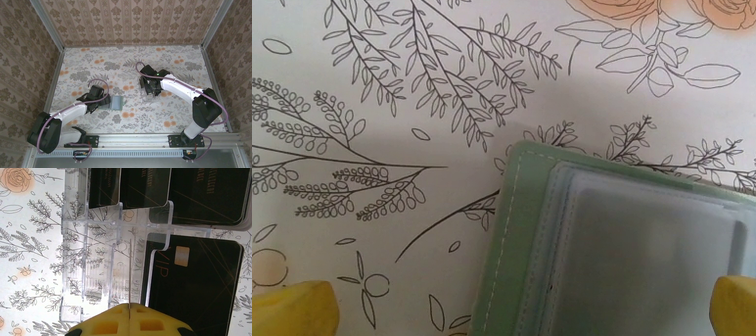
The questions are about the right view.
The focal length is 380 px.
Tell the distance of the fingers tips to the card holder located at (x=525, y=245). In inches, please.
0.6
